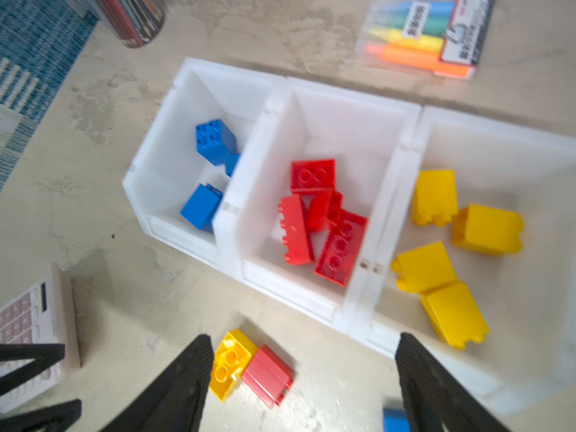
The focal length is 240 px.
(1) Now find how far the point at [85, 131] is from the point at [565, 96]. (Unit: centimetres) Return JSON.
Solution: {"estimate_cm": 62.3}
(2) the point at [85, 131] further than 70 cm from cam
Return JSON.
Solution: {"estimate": false}
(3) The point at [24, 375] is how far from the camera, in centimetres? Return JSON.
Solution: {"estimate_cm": 21.3}
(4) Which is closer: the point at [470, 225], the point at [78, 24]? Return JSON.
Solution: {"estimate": "point at [470, 225]"}
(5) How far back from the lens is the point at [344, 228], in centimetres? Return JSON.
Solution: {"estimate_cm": 23.3}
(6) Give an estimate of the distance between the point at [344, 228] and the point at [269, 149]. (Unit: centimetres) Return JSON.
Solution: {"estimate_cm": 9.8}
